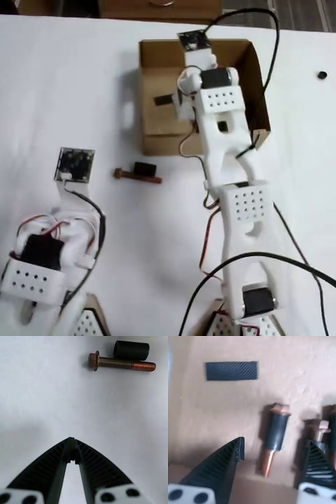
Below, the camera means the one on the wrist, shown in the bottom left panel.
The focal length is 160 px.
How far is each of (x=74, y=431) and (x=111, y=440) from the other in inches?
1.65

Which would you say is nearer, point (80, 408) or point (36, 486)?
point (36, 486)

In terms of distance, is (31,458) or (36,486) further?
(31,458)

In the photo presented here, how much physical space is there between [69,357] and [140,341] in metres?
0.085

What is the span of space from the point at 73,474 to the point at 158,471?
9.3cm

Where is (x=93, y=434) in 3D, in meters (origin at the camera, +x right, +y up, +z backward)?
(0.010, -0.016, -0.171)

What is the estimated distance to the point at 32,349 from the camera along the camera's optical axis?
0.172 m

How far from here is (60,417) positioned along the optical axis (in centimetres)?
16.9

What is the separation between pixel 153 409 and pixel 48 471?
0.137 meters

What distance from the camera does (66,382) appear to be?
0.566 feet

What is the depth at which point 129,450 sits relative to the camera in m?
0.173

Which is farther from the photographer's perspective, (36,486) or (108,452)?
(108,452)

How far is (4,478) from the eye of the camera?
0.161 meters

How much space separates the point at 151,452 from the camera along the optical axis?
0.175m

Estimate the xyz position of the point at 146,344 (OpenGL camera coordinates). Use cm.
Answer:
(6.5, 7.9, -16.6)

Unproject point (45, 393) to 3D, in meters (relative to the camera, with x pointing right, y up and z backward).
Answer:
(-0.041, 0.028, -0.170)

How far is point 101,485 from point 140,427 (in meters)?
0.110

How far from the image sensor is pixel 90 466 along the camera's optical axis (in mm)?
99

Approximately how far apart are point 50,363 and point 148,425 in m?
0.128

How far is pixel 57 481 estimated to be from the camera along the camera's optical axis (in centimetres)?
9.4

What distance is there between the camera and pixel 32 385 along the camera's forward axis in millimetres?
169
